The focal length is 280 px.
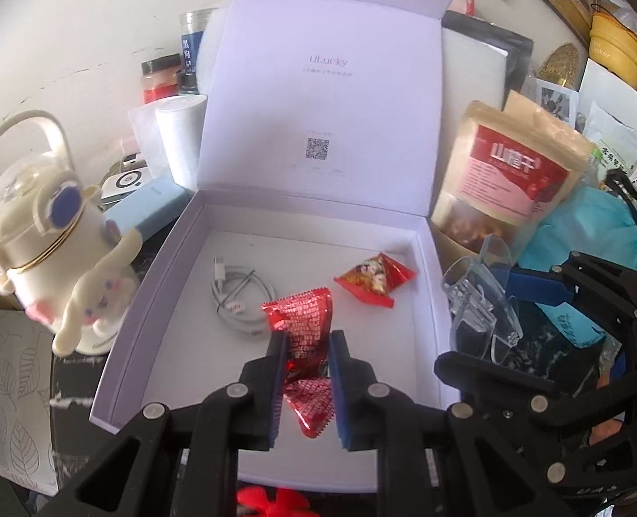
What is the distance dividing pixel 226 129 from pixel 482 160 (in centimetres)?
22.4

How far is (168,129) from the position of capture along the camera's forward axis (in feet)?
0.767

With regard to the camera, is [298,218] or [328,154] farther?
[298,218]

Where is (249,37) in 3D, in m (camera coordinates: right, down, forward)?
(-0.066, -0.218, 0.200)

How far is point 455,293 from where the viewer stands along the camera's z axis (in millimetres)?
115

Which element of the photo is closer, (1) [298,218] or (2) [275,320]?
(2) [275,320]

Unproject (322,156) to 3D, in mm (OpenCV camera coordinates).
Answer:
(4, -91, 233)

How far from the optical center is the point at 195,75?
0.228m

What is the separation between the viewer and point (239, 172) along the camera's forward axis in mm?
238

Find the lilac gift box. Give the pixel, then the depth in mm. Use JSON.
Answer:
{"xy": [156, 289], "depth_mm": 185}

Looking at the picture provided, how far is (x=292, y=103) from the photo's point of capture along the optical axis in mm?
219

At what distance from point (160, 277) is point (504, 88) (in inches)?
15.81

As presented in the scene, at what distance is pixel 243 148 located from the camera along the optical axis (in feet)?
0.759

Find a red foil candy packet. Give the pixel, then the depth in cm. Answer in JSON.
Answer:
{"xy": [304, 329], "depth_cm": 12.0}

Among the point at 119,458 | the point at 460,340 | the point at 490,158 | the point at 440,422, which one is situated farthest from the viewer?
the point at 490,158

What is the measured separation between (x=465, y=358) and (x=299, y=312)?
7.5 cm

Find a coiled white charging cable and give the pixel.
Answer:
(232,300)

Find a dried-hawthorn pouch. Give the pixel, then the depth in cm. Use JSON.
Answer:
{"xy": [510, 181], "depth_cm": 18.2}

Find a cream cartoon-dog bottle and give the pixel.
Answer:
(48, 226)

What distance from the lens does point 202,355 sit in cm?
19.4

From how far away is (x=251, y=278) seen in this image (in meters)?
0.243

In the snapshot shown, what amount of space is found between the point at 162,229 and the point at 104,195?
12.7 cm
